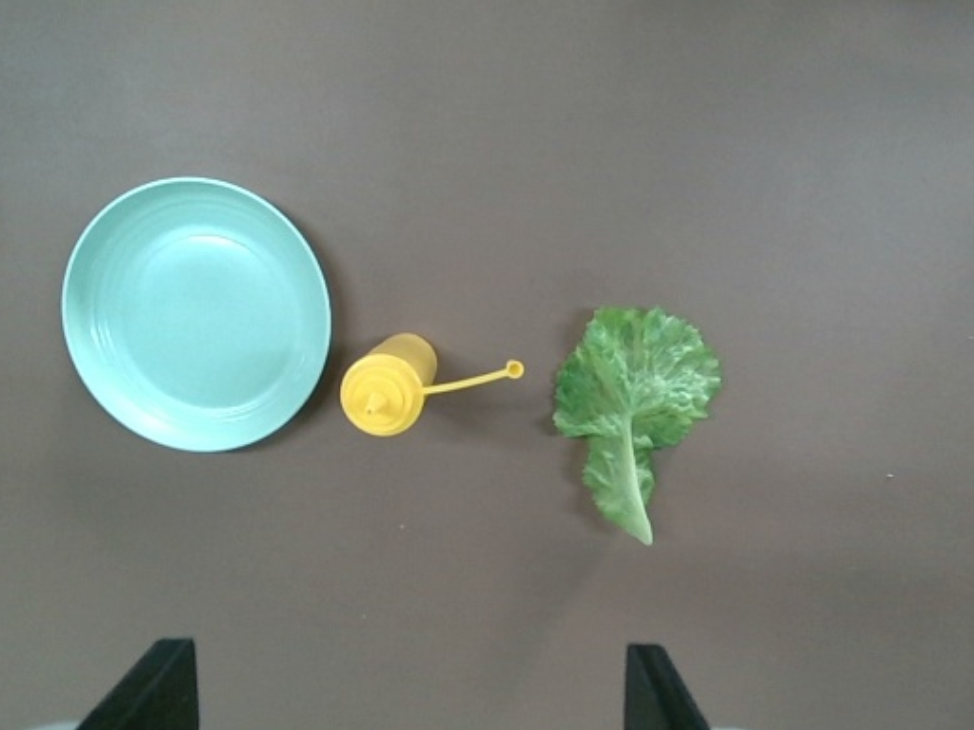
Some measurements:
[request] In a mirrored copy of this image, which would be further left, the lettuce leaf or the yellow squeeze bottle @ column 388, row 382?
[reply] The lettuce leaf.
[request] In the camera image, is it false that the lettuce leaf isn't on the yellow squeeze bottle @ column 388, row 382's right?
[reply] Yes.
